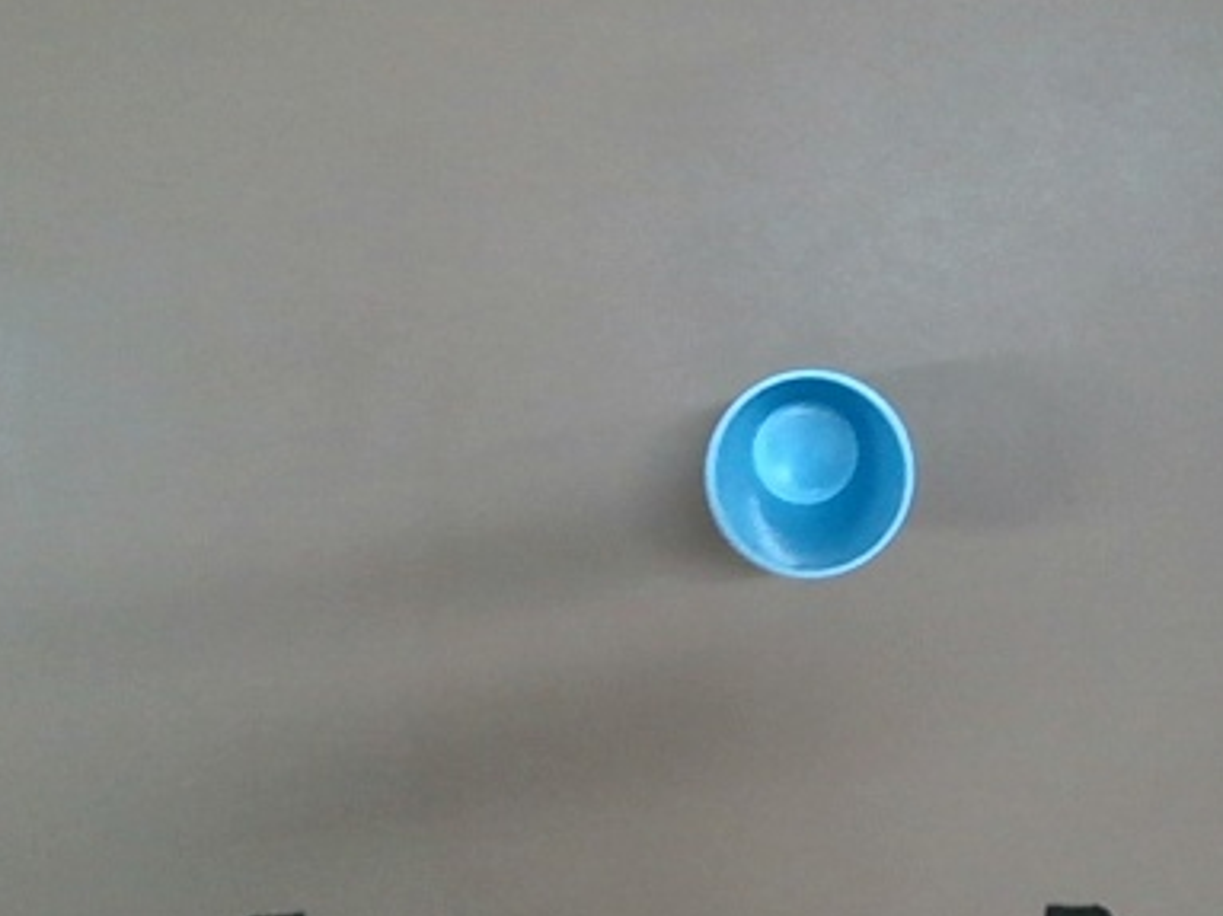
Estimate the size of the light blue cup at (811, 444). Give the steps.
True size ≈ 8.8 cm
Edges: (811, 371), (811, 579)
Size in the image = 579 - 371 = 208 px
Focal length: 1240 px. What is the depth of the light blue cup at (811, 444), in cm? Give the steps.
Depth = focal length × true size / size in the image = 1240 × 8.8 / 208 = 52.5 cm
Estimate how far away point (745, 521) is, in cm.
53.4
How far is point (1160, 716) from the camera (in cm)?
57.7
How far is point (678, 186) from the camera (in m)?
0.56
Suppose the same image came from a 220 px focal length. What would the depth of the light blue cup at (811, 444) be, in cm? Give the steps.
Depth = focal length × true size / size in the image = 220 × 8.8 / 208 = 9.3 cm
